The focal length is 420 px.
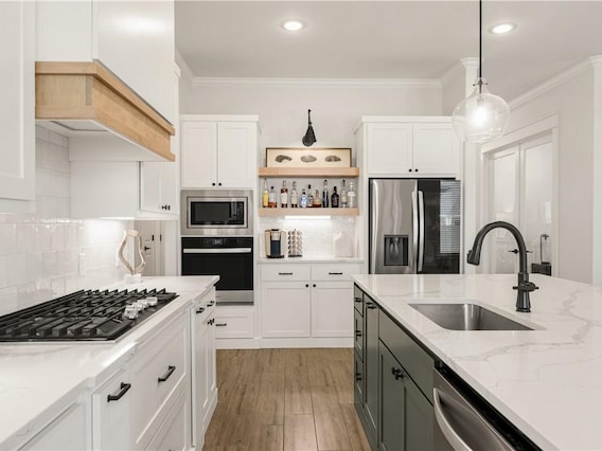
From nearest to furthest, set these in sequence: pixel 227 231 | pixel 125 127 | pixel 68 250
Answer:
pixel 125 127, pixel 68 250, pixel 227 231

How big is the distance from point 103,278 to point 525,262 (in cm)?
217

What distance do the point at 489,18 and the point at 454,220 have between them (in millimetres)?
1827

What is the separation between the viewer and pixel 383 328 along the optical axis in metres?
2.01

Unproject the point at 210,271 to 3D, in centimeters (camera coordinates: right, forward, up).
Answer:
(-90, 419, -46)

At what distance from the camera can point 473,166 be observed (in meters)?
4.34

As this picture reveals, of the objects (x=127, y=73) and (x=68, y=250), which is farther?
(x=68, y=250)

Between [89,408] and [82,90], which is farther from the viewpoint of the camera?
[82,90]

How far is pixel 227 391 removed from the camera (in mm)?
3204

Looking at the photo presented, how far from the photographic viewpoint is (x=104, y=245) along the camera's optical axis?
2.45 metres

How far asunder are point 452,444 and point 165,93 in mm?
1916

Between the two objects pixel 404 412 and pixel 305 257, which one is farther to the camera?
pixel 305 257

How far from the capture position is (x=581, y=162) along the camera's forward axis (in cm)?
429

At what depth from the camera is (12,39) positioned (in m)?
1.17

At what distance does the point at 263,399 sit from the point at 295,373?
1.92ft

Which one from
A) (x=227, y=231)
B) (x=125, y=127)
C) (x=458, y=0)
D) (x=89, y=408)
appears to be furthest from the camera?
(x=227, y=231)

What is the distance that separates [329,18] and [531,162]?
333 centimetres

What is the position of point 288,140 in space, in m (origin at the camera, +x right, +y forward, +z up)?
(-0.14, 4.91, 0.99)

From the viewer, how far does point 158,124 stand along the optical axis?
1.98 metres

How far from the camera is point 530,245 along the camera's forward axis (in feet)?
17.6

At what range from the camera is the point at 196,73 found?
4.67 m

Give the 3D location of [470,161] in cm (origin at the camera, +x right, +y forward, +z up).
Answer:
(175, 436, 66)

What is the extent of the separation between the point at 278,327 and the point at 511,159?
3.91 meters
